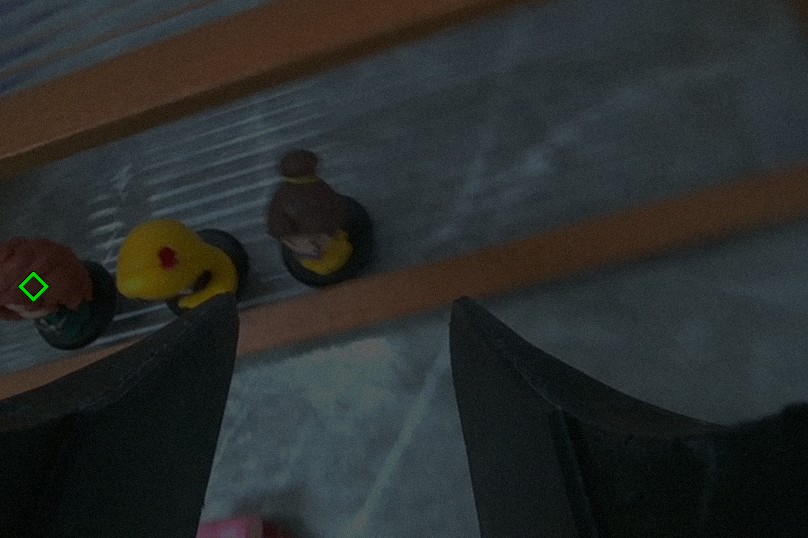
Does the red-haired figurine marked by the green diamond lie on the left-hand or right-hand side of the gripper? left
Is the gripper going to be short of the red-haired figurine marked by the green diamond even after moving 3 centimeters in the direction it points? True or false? true
